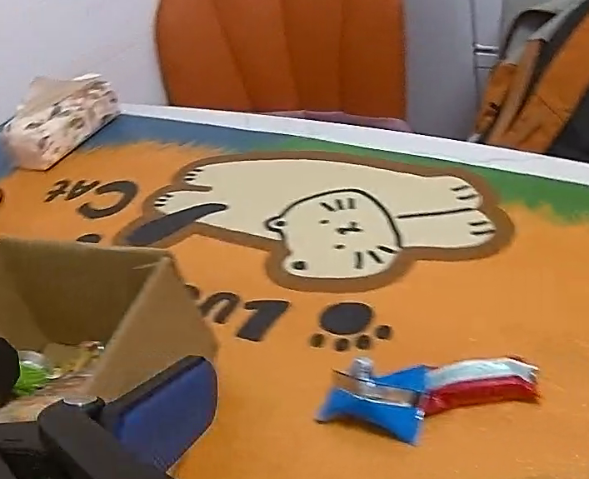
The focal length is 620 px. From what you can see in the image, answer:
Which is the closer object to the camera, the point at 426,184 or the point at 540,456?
the point at 540,456

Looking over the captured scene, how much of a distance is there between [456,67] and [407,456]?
99.3 centimetres

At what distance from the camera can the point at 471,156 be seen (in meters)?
0.54

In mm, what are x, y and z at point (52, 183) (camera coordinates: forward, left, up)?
(682, 284, 61)

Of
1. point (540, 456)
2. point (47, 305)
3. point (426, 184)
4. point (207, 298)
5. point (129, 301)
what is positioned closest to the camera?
point (540, 456)

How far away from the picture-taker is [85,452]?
0.255ft

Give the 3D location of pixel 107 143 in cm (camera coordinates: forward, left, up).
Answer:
(73.3, 23.1, 11.3)

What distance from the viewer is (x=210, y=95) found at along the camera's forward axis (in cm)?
117.9

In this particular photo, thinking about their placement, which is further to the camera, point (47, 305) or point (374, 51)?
point (374, 51)

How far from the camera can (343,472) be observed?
0.32 meters

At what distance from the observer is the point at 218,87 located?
3.869 feet

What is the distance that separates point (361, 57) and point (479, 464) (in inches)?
35.60

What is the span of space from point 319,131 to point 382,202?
159 mm

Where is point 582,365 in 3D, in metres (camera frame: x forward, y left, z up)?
(0.337, -0.169, -0.077)

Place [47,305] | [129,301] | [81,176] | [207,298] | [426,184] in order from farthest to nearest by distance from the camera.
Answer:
[81,176], [426,184], [207,298], [47,305], [129,301]

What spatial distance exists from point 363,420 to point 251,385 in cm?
7.9

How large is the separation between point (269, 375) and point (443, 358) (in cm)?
11.0

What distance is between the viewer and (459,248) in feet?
1.47

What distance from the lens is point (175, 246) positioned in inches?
20.75

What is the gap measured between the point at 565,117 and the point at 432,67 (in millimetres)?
525

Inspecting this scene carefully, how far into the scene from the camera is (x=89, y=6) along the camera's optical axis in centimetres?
100.6

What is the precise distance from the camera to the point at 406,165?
0.55 m

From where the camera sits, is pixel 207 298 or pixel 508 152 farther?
pixel 508 152
